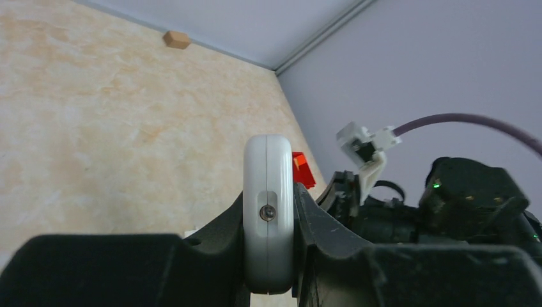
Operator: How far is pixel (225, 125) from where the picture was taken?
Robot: Looks like 62.2 centimetres.
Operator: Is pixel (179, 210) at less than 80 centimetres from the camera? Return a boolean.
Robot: True
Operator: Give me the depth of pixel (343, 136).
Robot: 28.7 centimetres, roughly.
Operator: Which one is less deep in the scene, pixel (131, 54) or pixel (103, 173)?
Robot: Pixel (103, 173) is in front.
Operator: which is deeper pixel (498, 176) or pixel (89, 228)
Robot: Pixel (89, 228), it's more distant.
